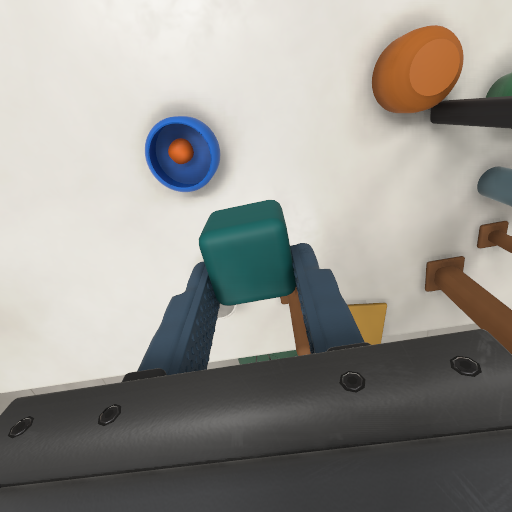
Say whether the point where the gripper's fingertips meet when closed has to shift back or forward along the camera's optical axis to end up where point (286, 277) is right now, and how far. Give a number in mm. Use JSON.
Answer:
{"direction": "back", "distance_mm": 22}

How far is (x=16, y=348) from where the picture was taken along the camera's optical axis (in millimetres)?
672

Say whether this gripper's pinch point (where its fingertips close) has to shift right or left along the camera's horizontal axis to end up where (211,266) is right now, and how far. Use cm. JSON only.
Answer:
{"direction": "left", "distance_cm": 1.9}

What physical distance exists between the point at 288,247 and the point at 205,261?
0.123 feet

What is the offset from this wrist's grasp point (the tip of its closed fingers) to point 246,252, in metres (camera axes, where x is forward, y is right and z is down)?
(-0.028, -0.004, -0.008)

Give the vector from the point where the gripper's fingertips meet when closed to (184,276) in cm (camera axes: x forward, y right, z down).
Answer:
(43.0, -14.4, 3.5)

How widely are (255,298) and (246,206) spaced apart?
4.7cm

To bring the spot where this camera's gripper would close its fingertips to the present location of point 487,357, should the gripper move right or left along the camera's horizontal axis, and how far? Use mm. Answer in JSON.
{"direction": "right", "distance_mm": 44}

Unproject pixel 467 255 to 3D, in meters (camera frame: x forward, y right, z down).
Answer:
(0.557, 0.410, -0.001)

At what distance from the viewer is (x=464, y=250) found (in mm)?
552

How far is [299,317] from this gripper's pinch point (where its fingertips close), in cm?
36.5

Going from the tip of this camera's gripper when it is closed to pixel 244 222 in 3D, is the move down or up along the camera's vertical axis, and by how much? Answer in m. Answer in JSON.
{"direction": "up", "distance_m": 0.021}

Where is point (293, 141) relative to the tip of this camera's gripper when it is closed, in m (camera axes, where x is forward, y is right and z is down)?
(0.315, 0.062, -0.193)

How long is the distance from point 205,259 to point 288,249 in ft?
0.121

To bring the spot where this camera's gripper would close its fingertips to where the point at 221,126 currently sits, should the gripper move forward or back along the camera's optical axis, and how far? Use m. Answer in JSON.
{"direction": "forward", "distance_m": 0.305}

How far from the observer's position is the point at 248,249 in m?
0.124

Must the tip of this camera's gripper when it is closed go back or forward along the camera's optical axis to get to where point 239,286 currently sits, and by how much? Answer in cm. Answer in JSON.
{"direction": "back", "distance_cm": 2.1}

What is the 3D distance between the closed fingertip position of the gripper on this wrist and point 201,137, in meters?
0.375

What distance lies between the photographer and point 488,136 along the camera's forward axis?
1.515 feet

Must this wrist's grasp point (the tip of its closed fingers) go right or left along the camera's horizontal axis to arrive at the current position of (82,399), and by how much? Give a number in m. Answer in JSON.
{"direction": "left", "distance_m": 0.039}
